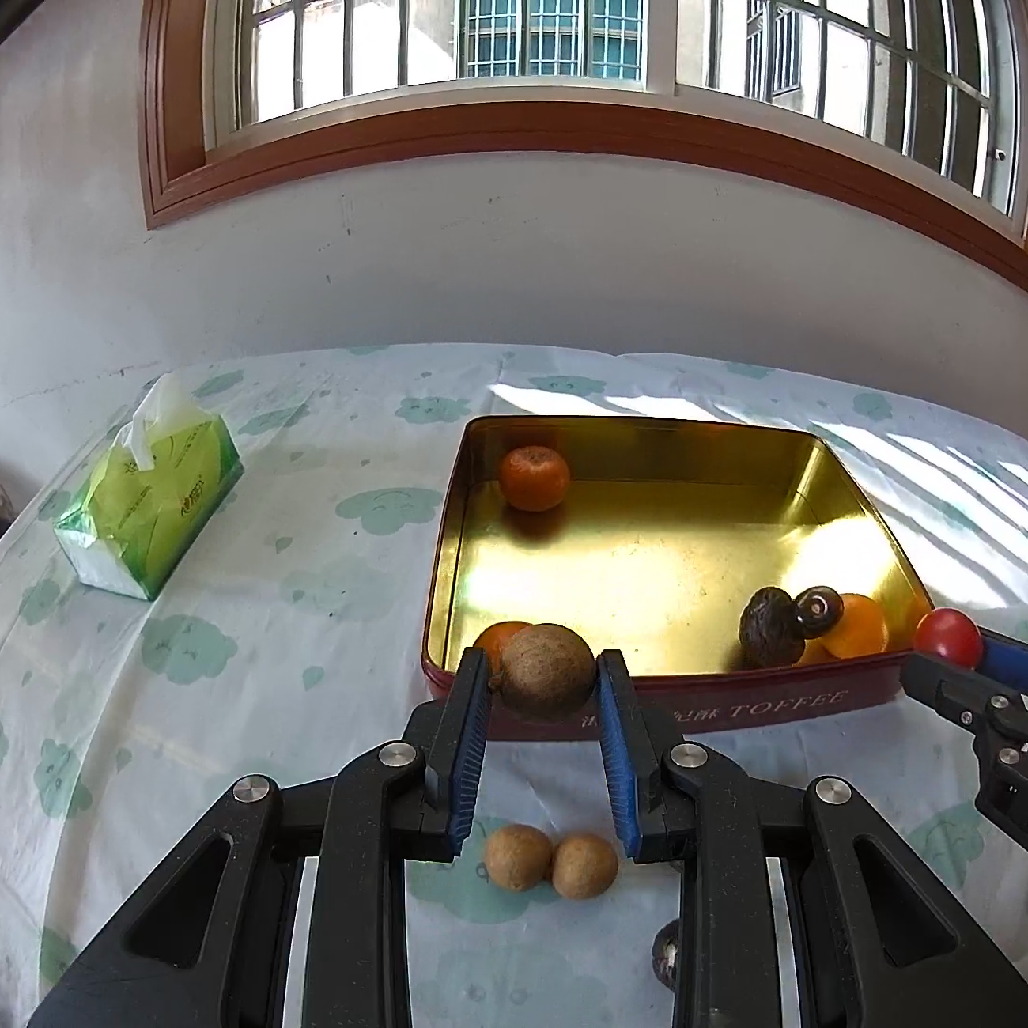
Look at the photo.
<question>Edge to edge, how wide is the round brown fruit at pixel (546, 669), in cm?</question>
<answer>The round brown fruit at pixel (546, 669): about 2.3 cm.</answer>
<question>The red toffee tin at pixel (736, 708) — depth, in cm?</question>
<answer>It's roughly 17.6 cm from the lens.</answer>
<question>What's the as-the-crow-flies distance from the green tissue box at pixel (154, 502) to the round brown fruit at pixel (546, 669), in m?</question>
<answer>~0.276 m</answer>
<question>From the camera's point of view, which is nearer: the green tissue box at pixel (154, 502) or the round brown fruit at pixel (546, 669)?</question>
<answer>The closer one is the round brown fruit.</answer>
